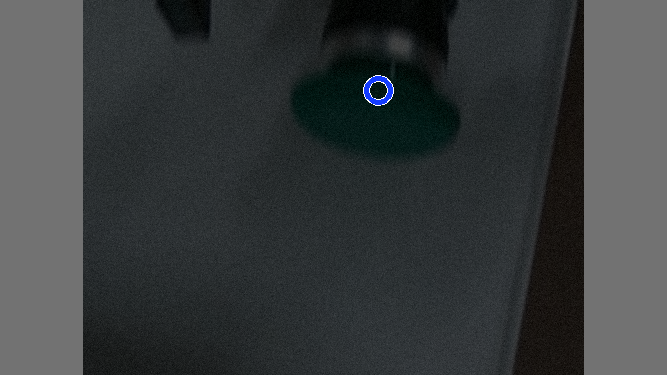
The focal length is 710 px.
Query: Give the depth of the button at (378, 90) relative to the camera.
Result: Depth: 146 millimetres.
